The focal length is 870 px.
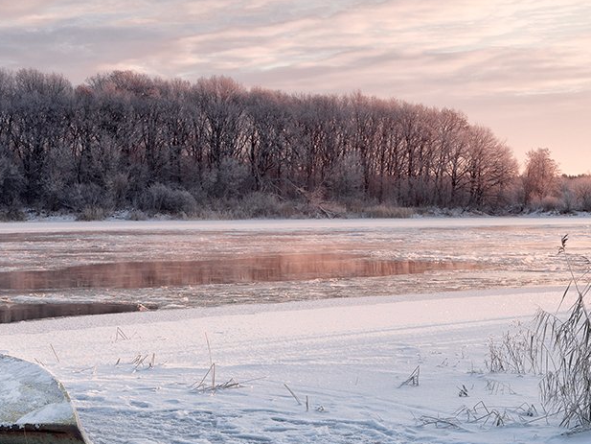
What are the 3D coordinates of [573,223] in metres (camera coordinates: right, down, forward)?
(12.59, 0.09, 39.86)

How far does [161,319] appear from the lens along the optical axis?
11.3 m

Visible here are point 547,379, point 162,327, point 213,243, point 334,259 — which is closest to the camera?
point 547,379

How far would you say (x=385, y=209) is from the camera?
4877 cm

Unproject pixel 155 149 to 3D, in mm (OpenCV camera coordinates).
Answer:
(-9701, -5047, 60088)

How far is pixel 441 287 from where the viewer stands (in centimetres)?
1528

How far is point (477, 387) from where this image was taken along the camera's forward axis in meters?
7.25

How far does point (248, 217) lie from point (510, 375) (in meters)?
37.7

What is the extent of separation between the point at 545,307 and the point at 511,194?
47576mm

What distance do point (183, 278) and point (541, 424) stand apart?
36.4 feet

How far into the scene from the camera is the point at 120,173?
5366 centimetres

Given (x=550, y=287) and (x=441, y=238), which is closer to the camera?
(x=550, y=287)

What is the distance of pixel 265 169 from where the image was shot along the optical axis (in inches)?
2481

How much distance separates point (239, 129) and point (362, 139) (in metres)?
9.60

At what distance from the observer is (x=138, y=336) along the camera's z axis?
32.7 feet

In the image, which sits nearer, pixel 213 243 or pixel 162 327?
pixel 162 327

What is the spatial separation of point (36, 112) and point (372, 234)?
32986mm

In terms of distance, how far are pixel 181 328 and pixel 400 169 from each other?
5572cm

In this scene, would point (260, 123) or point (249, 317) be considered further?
point (260, 123)

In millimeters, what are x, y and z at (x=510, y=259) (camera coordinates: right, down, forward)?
(5098, 889, 20856)

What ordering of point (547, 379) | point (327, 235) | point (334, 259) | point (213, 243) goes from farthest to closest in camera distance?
point (327, 235) > point (213, 243) > point (334, 259) > point (547, 379)

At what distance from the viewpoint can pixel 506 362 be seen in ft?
26.6

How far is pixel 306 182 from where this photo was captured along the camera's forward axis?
205 feet
